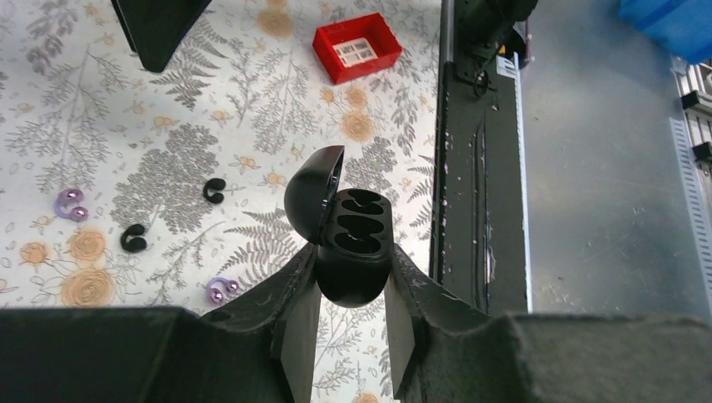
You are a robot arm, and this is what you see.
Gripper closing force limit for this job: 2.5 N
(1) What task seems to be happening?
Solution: The gripper seems to be handling an open case, perhaps to put the small earbud-like pieces into it.
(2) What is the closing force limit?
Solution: 2.5 N
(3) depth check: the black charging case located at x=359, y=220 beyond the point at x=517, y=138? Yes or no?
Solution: No.
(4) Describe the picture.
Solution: A gripper holds an open black case above a floral-patterned surface with small black and purple earbud-like pieces, a red tray, and a grey metal area to the right.
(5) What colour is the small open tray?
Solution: Red
